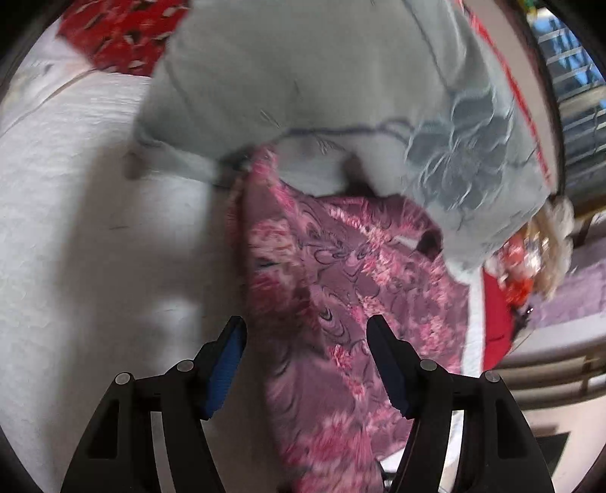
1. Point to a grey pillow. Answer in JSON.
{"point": [341, 76]}
